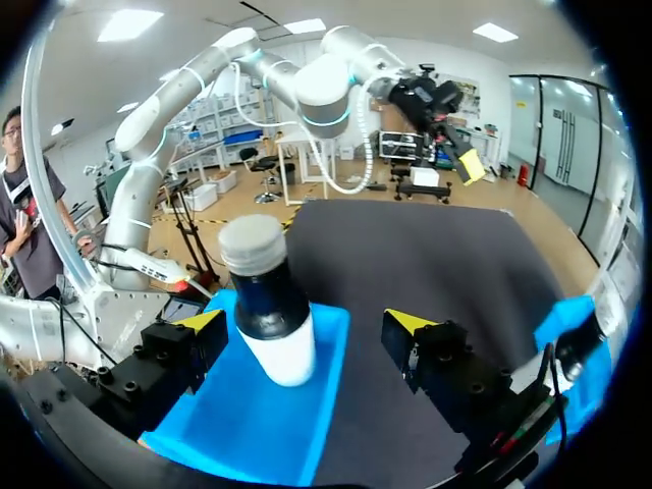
Operator: distance camera the spot at pixel 245,409
Roughly is fine.
Robot: 0.18 meters.
Operator: Tell me how far into the scene the spot at pixel 194,195 sits, measured from the camera. Roughly is fine.
Robot: 2.44 meters.
Operator: Looking at this photo, what's the depth of the spot at pixel 364,247? Roughly is fine.
Robot: 0.43 meters.
Operator: In this picture, how far from the camera is the spot at pixel 297,299? Roughly is fine.
Robot: 0.15 meters.
Operator: Let me know the depth of the spot at pixel 427,285. Roughly is fine.
Robot: 0.32 meters.
Operator: Say whether the spot at pixel 388,64 is located less than 0.1 meters from the camera that shot this. Return a boolean.
Robot: False
Operator: Camera distance of the spot at pixel 236,415? Roughly is fine.
Robot: 0.18 meters.
Operator: What is the true 3D distance from the spot at pixel 245,409 to the spot at pixel 427,285? Roughly is fine.
Robot: 0.33 meters.
